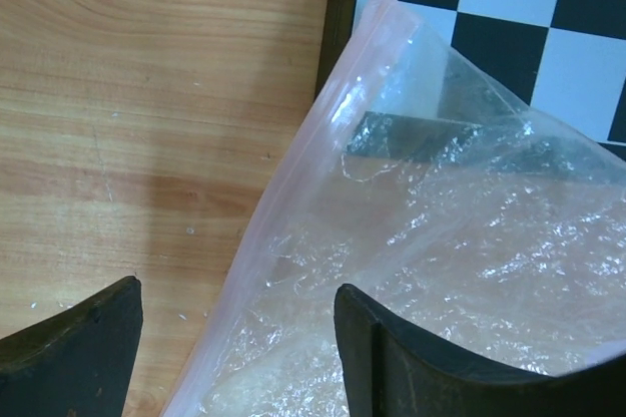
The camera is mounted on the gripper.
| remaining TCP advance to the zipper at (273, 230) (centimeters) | 4 |
